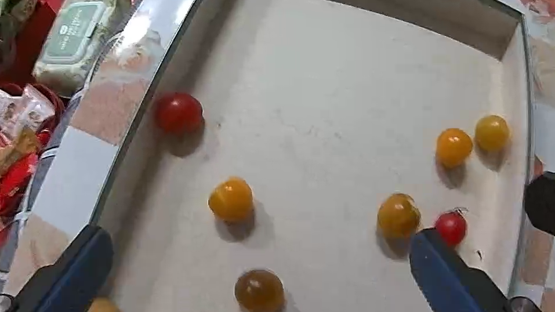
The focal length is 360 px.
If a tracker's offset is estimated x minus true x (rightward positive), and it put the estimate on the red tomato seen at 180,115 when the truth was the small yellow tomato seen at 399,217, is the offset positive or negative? negative
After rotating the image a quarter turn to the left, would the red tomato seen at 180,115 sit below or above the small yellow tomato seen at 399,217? below
